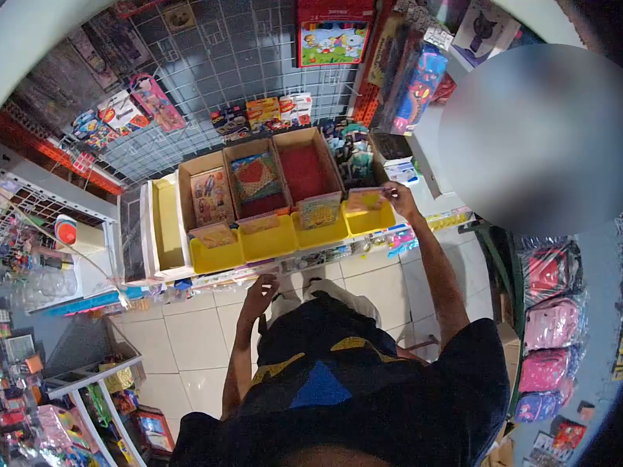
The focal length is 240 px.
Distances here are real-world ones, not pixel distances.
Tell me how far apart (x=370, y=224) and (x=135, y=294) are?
0.940 metres

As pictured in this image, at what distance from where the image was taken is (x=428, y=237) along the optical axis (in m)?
0.504

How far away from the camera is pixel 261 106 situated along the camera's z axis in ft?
1.936

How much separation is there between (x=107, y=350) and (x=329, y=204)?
5.640 ft

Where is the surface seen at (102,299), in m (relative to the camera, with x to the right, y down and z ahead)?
(-0.896, 0.289, 0.713)

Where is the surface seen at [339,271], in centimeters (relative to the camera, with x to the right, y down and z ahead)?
(17.1, 23.3, 145.1)

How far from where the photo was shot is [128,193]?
0.666m

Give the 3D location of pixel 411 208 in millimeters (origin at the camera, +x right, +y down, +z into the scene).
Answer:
(253, -64, 566)

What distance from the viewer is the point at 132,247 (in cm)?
61.7

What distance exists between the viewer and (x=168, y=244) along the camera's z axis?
2.321ft

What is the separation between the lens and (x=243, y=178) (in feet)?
2.491

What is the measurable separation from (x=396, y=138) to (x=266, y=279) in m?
0.689

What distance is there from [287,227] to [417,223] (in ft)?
1.221

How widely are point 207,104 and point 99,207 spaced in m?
0.527

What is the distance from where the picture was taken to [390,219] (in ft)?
3.005

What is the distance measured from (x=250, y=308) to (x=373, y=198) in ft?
1.483

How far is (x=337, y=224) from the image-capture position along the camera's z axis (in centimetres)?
76.2

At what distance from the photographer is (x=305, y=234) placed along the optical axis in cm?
74.3
